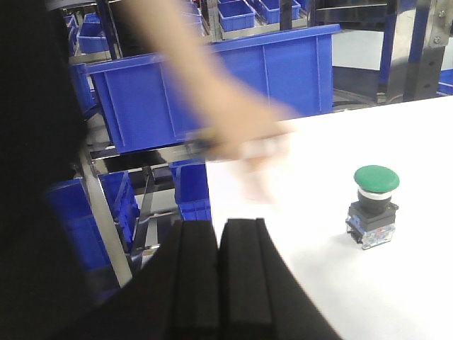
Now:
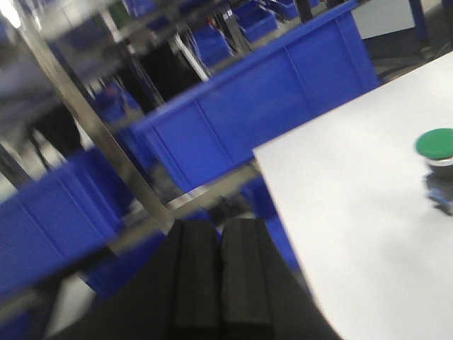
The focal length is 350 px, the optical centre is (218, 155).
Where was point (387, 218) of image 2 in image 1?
[307, 233]
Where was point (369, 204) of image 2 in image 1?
[295, 215]
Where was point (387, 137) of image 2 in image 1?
[327, 160]
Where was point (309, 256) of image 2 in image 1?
hidden
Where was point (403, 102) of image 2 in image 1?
[349, 133]
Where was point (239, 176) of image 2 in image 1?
[178, 153]
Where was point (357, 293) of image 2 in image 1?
hidden
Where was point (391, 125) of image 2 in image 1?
[334, 150]
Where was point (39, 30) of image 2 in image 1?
out of view
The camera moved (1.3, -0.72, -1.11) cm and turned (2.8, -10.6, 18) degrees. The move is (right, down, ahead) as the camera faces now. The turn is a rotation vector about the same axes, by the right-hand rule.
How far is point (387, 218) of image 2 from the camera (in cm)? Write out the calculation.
In image 1: (307, 233)
Lens distortion: small
With the camera's turn undone = (307, 233) rotated by (-2.8, 10.6, -18) degrees = (406, 213)
Parallax in x = 406 − 387 = 19 px
Pixels from centre = 406 − 218 = 188 px
Depth = (focal length × move right − pixels from centre × move ahead) / parallax = (350 × 1.3 − 188 × (-1.11)) / 19 = (455 − (-208.68)) / 19 = 663.68 / 19 = 34.9 cm
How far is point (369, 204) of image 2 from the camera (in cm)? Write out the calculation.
In image 1: (295, 215)
Lens distortion: small
With the camera's turn undone = (295, 215) rotated by (-2.8, 10.6, -18) degrees = (386, 198)
Parallax in x = 386 − 369 = 17 px
Pixels from centre = 386 − 218 = 168 px
Depth = (focal length × move right − pixels from centre × move ahead) / parallax = (350 × 1.3 − 168 × (-1.11)) / 17 = (455 − (-186.48)) / 17 = 641.48 / 17 = 37.7 cm
